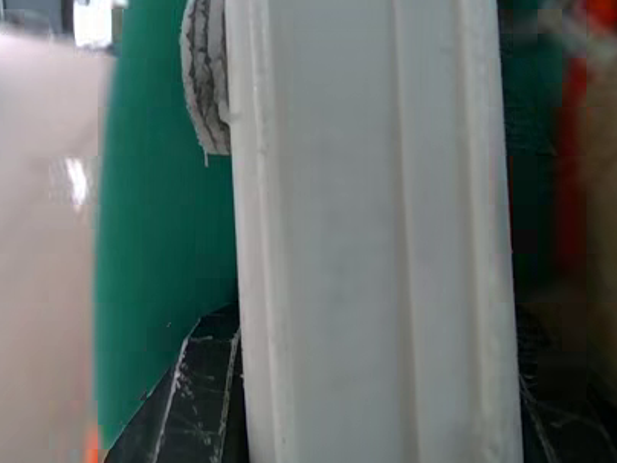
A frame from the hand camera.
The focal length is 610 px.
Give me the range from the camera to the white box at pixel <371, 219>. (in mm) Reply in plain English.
Approximately 61 millimetres.
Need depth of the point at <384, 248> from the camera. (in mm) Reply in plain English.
Looks like 61 millimetres.
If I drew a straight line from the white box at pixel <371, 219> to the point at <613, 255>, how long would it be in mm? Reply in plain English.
Roughly 34 millimetres.
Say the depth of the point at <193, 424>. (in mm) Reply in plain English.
Around 63 millimetres.
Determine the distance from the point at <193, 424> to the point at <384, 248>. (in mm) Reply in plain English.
Close to 27 millimetres.
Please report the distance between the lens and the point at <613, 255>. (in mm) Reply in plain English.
The camera is 74 millimetres from the point at <613, 255>.
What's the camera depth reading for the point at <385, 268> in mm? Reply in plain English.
Its depth is about 60 millimetres.
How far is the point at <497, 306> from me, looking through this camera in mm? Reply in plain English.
It's about 60 millimetres away.
